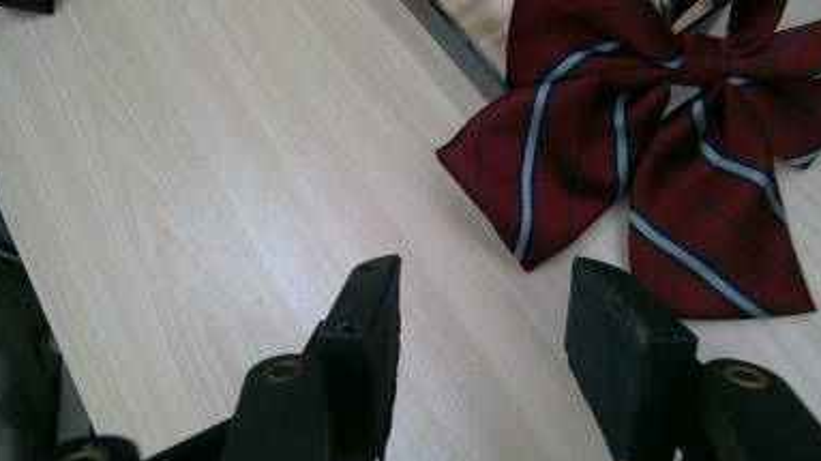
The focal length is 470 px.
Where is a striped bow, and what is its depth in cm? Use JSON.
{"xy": [573, 144], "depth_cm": 17.1}
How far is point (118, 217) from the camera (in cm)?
22.7
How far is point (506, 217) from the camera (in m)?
0.179
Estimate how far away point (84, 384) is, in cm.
21.4
